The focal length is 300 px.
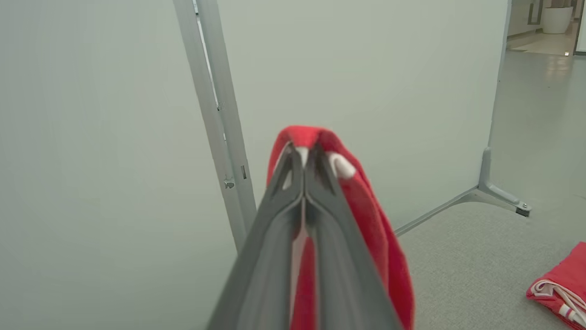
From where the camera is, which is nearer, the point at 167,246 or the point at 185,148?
the point at 185,148

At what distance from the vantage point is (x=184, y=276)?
0.703 meters

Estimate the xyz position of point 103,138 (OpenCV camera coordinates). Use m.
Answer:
(-0.334, -0.047, 0.511)

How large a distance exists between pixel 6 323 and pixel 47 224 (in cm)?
21.9

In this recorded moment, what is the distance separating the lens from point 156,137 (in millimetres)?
553

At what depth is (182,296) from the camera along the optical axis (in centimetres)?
72.1

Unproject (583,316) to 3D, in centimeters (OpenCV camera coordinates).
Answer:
(38.8, 20.4, 39.0)

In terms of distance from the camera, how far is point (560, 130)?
6.413 ft

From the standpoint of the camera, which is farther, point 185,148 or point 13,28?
point 185,148

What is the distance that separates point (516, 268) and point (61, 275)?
0.824 m

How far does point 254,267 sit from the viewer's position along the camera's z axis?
2.54 inches

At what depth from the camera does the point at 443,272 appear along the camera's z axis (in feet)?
1.705

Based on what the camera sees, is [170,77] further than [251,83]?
No

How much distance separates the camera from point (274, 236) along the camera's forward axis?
0.234 ft

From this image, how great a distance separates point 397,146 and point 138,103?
716 millimetres

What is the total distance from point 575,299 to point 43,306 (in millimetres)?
891

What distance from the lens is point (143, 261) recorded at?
638 mm

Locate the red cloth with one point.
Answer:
[372, 218]
